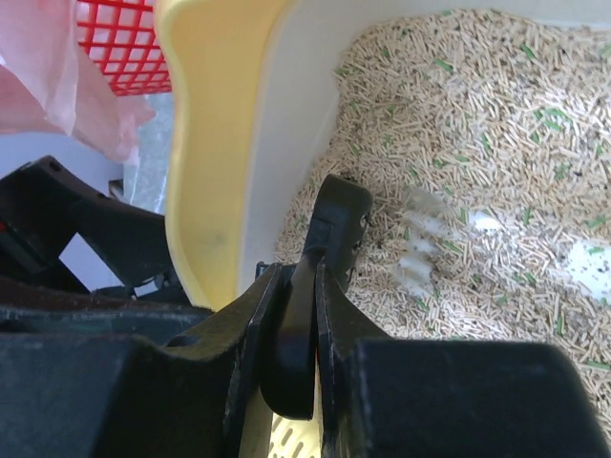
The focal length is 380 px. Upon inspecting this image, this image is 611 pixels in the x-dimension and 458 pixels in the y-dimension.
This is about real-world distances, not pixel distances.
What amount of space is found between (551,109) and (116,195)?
0.68 m

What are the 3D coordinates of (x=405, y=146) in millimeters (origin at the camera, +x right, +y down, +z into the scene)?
(59, -52, 241)

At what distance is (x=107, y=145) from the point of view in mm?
188

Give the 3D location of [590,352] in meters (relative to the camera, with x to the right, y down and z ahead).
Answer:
(0.144, 0.065, 0.192)

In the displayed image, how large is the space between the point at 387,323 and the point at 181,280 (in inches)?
5.98

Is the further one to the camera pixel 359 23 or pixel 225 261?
pixel 225 261

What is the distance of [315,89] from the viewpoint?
251 millimetres

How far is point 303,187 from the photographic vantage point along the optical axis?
0.29 meters

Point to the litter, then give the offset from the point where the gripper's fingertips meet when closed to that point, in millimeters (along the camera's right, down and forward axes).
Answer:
(477, 144), offset (99, -65, 63)

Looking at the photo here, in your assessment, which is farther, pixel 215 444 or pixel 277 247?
pixel 277 247

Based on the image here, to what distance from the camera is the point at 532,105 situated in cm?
18.9

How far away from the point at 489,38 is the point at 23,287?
0.793 feet

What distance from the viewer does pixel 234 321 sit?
90 mm

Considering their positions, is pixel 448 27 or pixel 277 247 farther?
pixel 277 247

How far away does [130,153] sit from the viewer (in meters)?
0.27

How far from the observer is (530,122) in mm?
192

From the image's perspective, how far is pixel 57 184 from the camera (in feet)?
0.74

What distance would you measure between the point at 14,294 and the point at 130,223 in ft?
0.33

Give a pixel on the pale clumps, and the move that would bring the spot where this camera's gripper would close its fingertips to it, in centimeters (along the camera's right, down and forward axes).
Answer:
(415, 239), offset (7.5, -1.0, 10.5)
